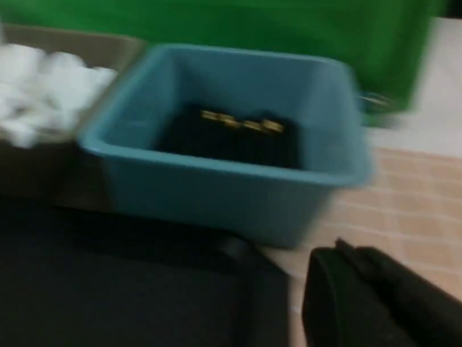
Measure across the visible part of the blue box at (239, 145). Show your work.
Real size: about 23.4 cm
Endpoints: (84, 129), (369, 159)
Size in pixels = sqrt((369 - 84)^2 + (159 - 129)^2) = 287 px
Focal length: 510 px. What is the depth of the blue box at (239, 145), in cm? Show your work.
Depth = focal length * real size / size in pixels = 510 * 23.4 / 287 = 41.6 cm
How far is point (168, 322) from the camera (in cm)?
37.3
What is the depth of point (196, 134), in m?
0.606
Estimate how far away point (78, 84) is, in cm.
56.7
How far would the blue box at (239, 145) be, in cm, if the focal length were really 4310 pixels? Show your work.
Depth = focal length * real size / size in pixels = 4310 * 23.4 / 287 = 351.4 cm
